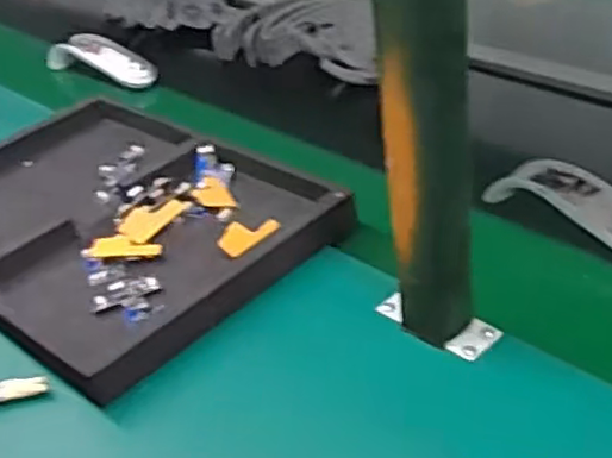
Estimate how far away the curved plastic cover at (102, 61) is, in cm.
109.6
